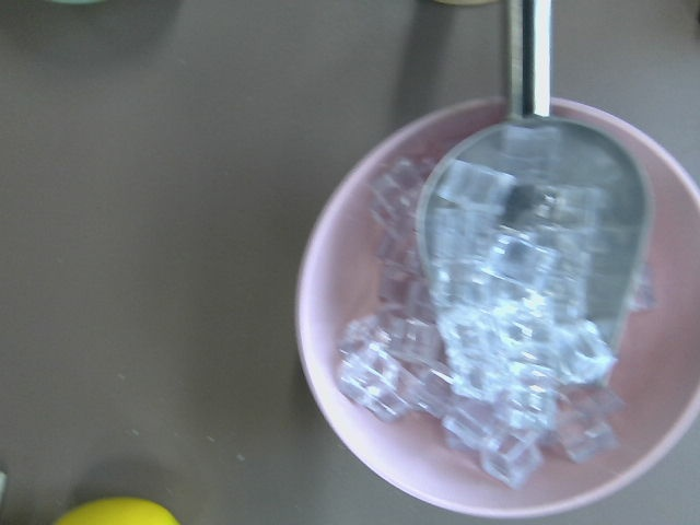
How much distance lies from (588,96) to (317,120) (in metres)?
0.177

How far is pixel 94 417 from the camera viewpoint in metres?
0.347

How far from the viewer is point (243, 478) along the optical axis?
1.136ft

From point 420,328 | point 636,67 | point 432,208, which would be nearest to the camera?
point 432,208

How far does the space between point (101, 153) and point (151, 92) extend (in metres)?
0.053

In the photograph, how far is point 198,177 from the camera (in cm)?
33.7

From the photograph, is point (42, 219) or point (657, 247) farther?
point (42, 219)

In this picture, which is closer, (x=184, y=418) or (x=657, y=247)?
(x=657, y=247)

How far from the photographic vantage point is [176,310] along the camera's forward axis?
342 mm

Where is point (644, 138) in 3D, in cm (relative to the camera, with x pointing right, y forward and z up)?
(13.5, 23.3, 5.7)

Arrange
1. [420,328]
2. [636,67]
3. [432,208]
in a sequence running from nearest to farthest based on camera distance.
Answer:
1. [432,208]
2. [420,328]
3. [636,67]

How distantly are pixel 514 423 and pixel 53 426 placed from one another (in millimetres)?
304

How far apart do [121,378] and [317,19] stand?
27.4 centimetres

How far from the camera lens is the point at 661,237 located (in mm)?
262

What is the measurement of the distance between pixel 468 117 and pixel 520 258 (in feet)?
0.235

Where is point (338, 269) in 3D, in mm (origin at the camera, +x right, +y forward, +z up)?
(-7, 282, -5)

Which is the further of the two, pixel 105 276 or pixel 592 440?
pixel 105 276

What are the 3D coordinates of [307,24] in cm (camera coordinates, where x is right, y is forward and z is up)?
(-2.8, 33.0, 15.4)

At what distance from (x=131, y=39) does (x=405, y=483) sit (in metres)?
0.319

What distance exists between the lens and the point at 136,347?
1.128 feet

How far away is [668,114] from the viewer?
1.074ft

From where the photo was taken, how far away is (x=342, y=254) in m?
0.282

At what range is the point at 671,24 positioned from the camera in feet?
1.065
